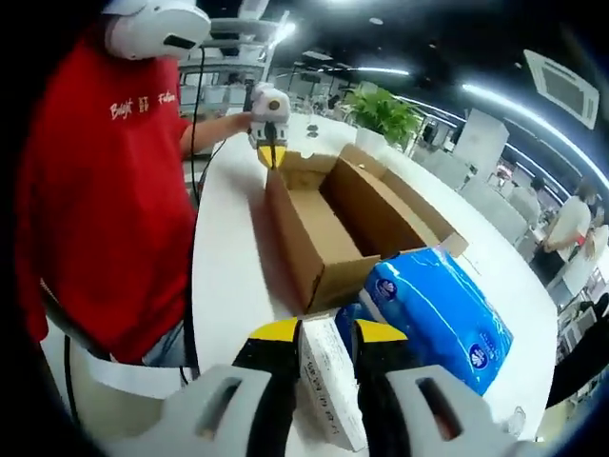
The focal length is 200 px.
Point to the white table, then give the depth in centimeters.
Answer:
[233, 257], 25.2 centimeters

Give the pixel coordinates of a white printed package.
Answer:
[328,381]

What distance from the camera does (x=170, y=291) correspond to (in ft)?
0.764

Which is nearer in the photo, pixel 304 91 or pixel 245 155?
pixel 245 155

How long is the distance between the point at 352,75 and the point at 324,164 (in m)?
5.692

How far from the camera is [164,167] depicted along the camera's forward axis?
0.211 m

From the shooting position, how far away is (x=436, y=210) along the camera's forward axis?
1.207 ft

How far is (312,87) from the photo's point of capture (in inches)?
184.21

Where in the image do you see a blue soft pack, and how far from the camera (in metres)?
(442, 309), 0.113 metres

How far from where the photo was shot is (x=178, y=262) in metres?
0.251

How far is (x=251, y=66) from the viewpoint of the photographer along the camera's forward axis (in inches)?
62.76

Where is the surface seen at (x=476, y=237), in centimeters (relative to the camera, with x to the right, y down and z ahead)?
(55.2, 2.1, 55.1)

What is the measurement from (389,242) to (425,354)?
8.22 inches

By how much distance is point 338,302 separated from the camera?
22.4 cm

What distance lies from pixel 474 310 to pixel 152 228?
35.3cm

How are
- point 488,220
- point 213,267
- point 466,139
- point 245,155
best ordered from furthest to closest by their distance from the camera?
1. point 466,139
2. point 488,220
3. point 245,155
4. point 213,267

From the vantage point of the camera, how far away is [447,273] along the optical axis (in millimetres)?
142

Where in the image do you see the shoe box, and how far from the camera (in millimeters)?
(332,224), 369 millimeters

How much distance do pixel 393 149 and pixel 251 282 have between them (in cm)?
144.5

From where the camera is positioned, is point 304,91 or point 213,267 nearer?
point 213,267

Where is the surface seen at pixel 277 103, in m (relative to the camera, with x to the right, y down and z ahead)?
(-0.079, -0.238, 0.311)
